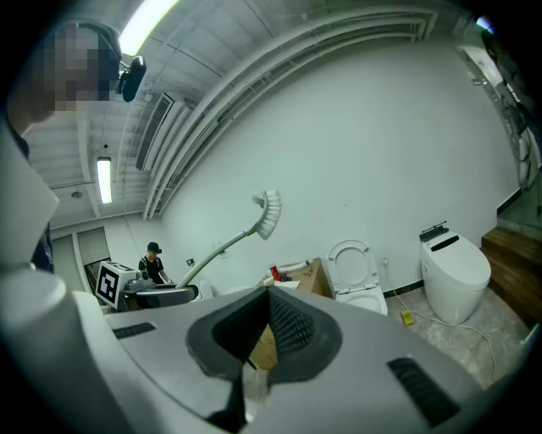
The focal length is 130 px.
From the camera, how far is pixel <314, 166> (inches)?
42.2 inches.

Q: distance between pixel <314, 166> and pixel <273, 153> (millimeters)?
446 millimeters.

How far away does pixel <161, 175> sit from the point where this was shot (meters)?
1.496 meters.

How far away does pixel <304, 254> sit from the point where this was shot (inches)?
48.7 inches.

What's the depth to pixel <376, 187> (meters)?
0.870 meters.

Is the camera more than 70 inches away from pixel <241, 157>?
No.

